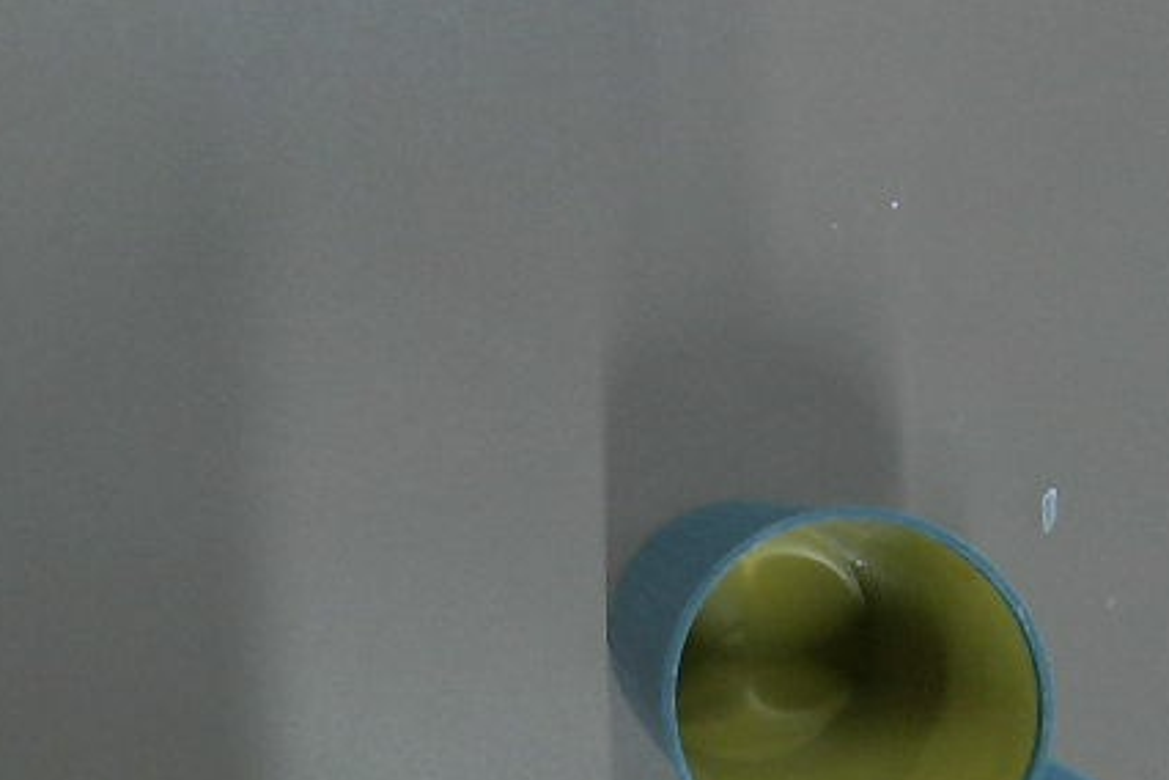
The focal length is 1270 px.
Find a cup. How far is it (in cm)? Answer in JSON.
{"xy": [860, 701], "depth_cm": 35.9}
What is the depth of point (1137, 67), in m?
0.368
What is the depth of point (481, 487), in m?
0.365
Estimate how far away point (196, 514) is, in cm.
36.4
